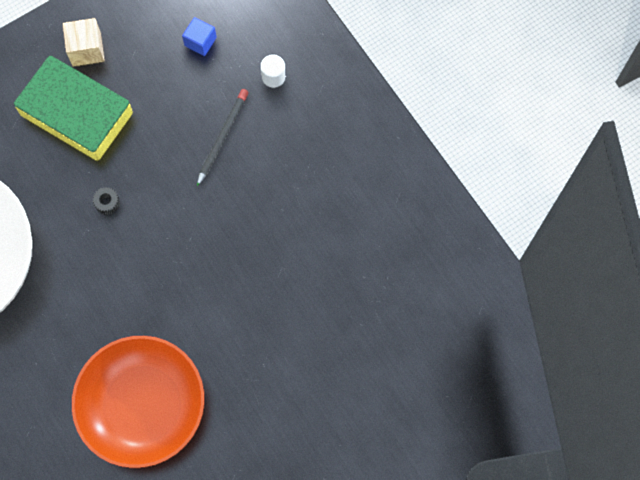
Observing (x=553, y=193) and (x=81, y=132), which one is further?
(x=553, y=193)

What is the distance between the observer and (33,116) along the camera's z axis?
130.9 cm

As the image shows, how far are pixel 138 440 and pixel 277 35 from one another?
502mm

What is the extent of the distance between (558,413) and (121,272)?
506mm

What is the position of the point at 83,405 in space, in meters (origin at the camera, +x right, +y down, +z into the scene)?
(-0.251, 0.176, 1.222)

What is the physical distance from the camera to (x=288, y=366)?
125.7cm

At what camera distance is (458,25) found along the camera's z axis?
2.274 metres

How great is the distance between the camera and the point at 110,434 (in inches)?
48.29

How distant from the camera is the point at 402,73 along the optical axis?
224.3 cm

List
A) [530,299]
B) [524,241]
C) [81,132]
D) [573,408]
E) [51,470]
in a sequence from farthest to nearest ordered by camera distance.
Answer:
[524,241] > [81,132] > [51,470] > [530,299] > [573,408]

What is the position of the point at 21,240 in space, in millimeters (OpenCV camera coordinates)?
(-330, 1, 1273)

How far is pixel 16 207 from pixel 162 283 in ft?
0.592

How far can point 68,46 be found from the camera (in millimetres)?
1327

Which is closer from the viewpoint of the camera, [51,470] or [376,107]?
[51,470]

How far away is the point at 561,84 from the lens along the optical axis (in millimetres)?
2237

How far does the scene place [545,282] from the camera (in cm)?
106.2

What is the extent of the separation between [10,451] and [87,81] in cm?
42.3
